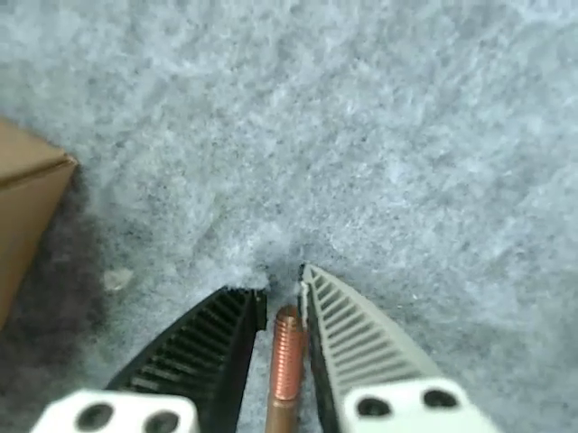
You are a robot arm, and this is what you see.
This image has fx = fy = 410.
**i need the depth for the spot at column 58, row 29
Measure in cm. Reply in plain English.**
Along the camera's viewing axis, the spot at column 58, row 29 is 9.7 cm out.

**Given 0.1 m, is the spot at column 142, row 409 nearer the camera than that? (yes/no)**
Yes

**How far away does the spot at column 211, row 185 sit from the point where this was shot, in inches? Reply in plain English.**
The estimated depth of the spot at column 211, row 185 from the camera is 4.2 in.

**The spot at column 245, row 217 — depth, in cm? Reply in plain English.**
The camera sees the spot at column 245, row 217 at a depth of 11.0 cm.

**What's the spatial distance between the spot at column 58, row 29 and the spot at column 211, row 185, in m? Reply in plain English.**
The spot at column 211, row 185 lies at a distance from the spot at column 58, row 29 of about 0.051 m.

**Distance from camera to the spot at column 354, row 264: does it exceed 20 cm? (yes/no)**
No

